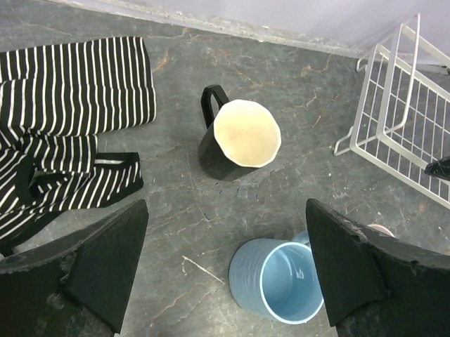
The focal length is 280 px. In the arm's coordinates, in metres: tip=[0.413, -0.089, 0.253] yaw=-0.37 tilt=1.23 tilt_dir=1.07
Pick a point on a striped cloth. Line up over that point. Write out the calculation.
Striped cloth: at (69, 93)
Where the gripper would land: (164, 237)
Offset right in the image: about -0.132 m
Offset up in the image: about 0.164 m
Image right, in the arm's axes = (cos(yaw), sin(yaw)) = (cos(-0.37), sin(-0.37)) = (0.932, -0.362)
Image up, in the arm's axes = (-sin(yaw), cos(yaw)) = (0.362, 0.932)
Move = offset right * image right + offset up * image up = -0.132 * (0.932, -0.362) + 0.164 * (0.362, 0.932) = (-0.064, 0.201) m
Goal = tip + move = (0.413, -0.089) + (-0.064, 0.201) = (0.349, 0.112) m
Length of the move = sqrt((-0.064)^2 + 0.201^2) = 0.211 m
Lined up already (within 0.02 m)? 0.211 >= 0.02, so no
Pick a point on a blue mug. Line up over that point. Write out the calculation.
Blue mug: at (272, 275)
Where the gripper would land: (164, 237)
Offset right in the image: about 0.147 m
Offset up in the image: about -0.050 m
Image right, in the arm's axes = (cos(yaw), sin(yaw)) = (cos(-0.37), sin(-0.37)) = (0.932, -0.362)
Image up, in the arm's axes = (-sin(yaw), cos(yaw)) = (0.362, 0.932)
Move = offset right * image right + offset up * image up = 0.147 * (0.932, -0.362) + (-0.050) * (0.362, 0.932) = (0.119, -0.100) m
Goal = tip + move = (0.413, -0.089) + (0.119, -0.100) = (0.532, -0.189) m
Length of the move = sqrt(0.119^2 + (-0.100)^2) = 0.155 m
Lined up already (within 0.02 m)? 0.155 >= 0.02, so no
